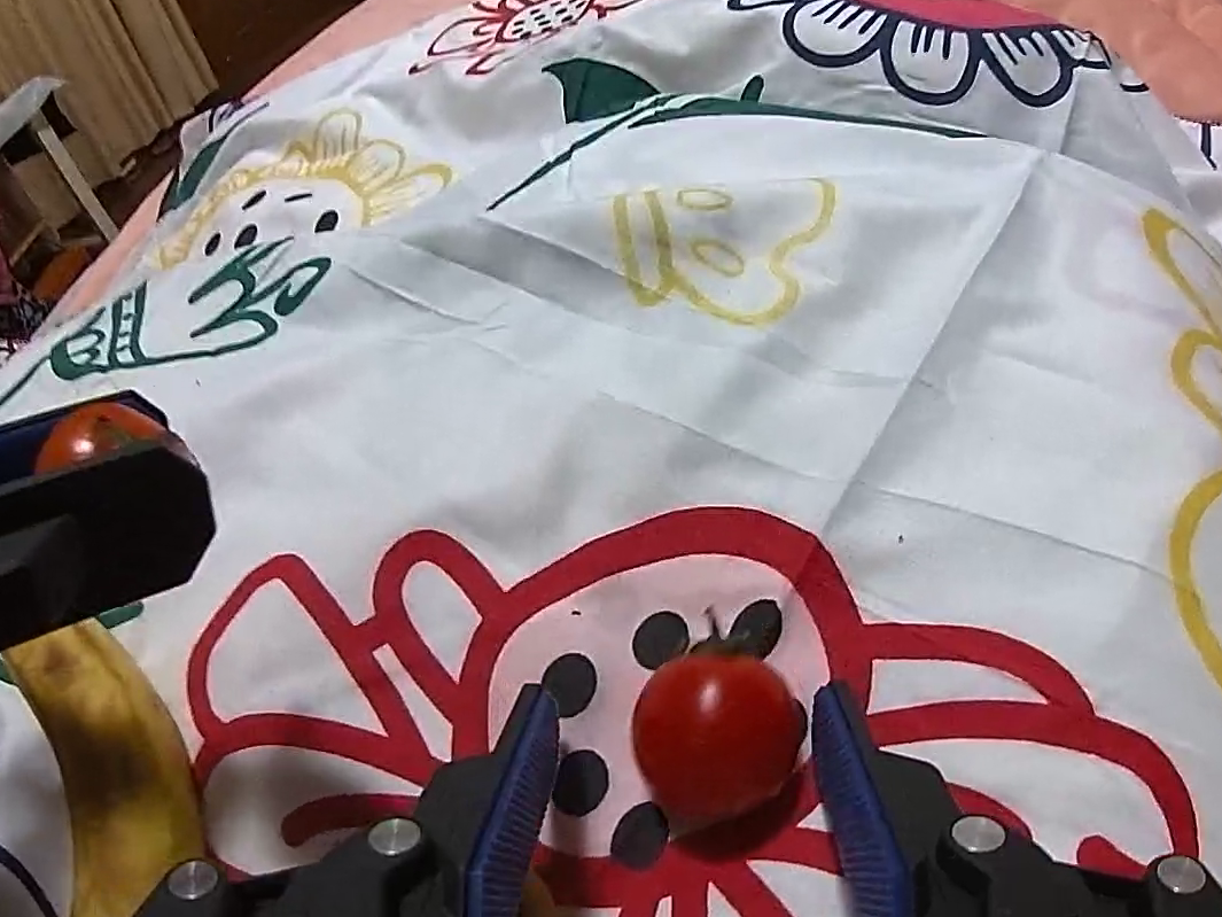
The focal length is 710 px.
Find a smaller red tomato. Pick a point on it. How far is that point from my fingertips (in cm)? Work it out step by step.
Where the fingertips would meet: pixel (688, 715), depth: about 12.9 cm
Smaller red tomato: pixel (717, 728), depth: about 11.0 cm
Forward = object depth - fingertip depth = 11.0 - 12.9 = -1.9 cm
Right of the fingertips: about 0.4 cm
Down from the fingertips: about -0.3 cm
Total distance = sqrt(forward^2 + right^2 + down^2) = sqrt((-1.9)^2 + 0.4^2 + (-0.3)^2) = 2.0 cm
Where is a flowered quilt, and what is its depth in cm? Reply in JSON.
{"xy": [615, 309], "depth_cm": 17.6}
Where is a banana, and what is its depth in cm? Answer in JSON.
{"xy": [130, 795], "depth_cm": 10.1}
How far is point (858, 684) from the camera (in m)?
0.124
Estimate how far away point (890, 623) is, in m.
0.127
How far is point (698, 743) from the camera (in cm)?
10.9
